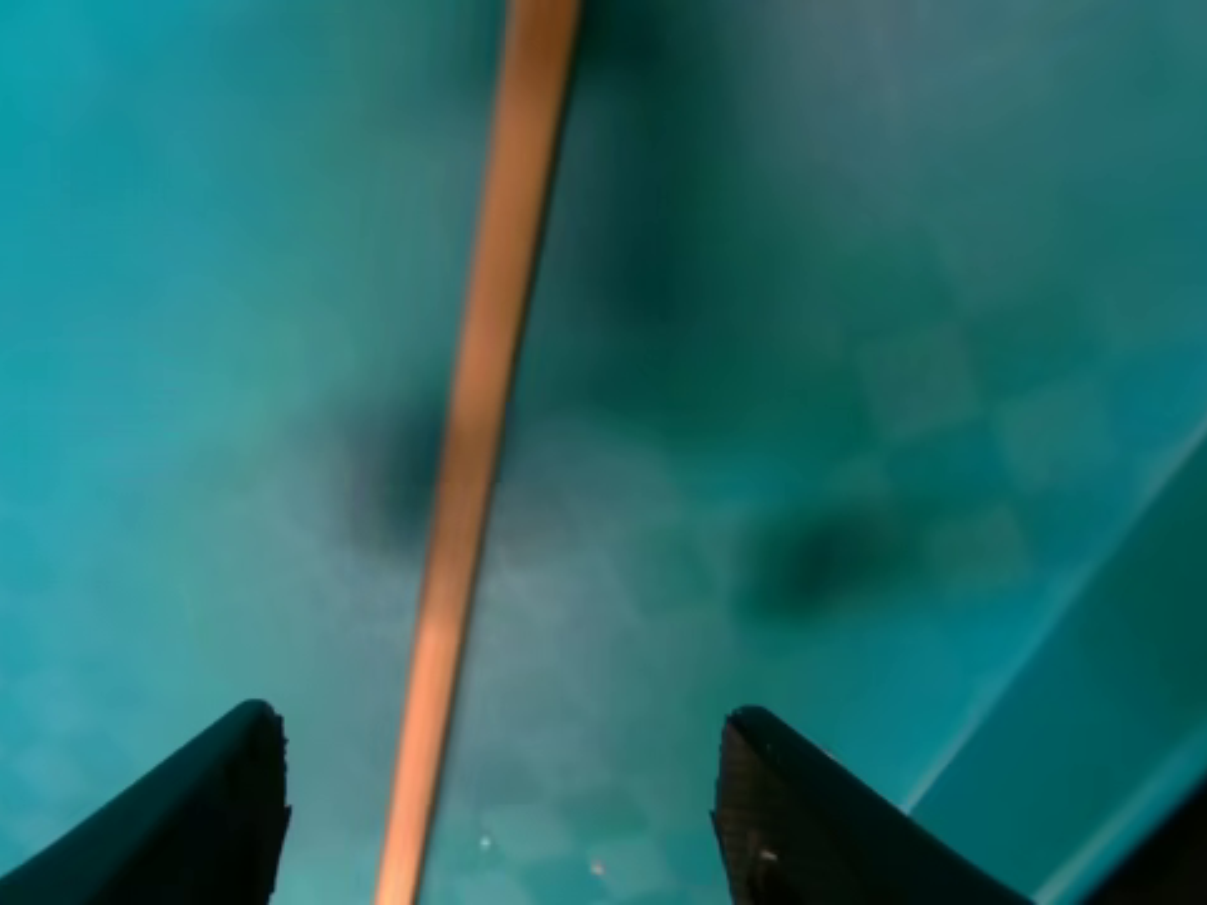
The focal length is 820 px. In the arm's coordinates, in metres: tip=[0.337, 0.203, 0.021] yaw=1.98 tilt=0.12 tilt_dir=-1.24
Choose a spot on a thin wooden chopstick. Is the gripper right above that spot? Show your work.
Thin wooden chopstick: at (524, 91)
Going straight down, the gripper lands at: (518, 621)
Error right in the image ≈ 0.000 m
Error up in the image ≈ 0.070 m
Image right, in the arm's axes = (cos(yaw), sin(yaw)) = (cos(1.98), sin(1.98)) = (-0.398, 0.917)
Image up, in the arm's axes = (-sin(yaw), cos(yaw)) = (-0.917, -0.398)
Move = error right · image right + error up · image up = 0.000 · (-0.398, 0.917) + 0.070 · (-0.917, -0.398) = (-0.064, -0.028) m
Target = tip + move = (0.337, 0.203) + (-0.064, -0.028) = (0.273, 0.175) m
Length of the move = √((-0.064)² + (-0.028)²) = 0.070 m
Lined up (within 0.02 m)? 0.070 ≥ 0.02, so no
